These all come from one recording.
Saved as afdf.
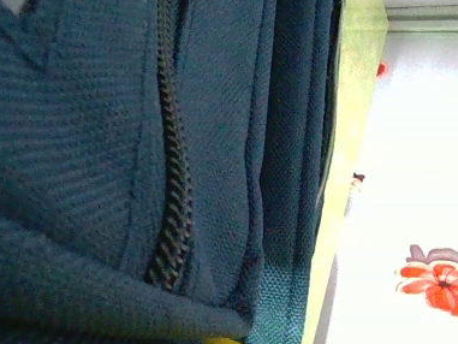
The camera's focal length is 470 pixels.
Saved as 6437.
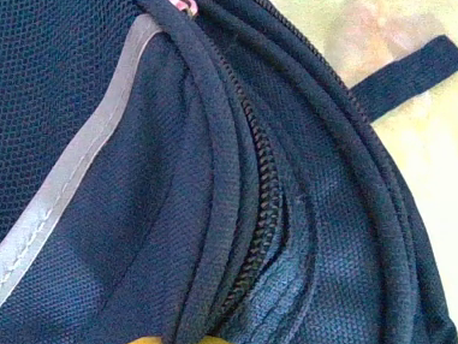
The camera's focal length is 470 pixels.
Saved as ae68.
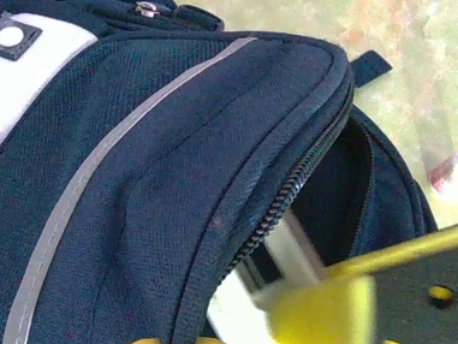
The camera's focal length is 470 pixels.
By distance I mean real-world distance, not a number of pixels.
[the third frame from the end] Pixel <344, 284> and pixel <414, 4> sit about 41cm from each other.
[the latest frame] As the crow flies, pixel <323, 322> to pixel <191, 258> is 5cm.
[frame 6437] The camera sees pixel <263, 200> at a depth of 10cm.
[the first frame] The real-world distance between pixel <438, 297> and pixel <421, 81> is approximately 30cm.
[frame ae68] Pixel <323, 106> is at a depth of 13cm.
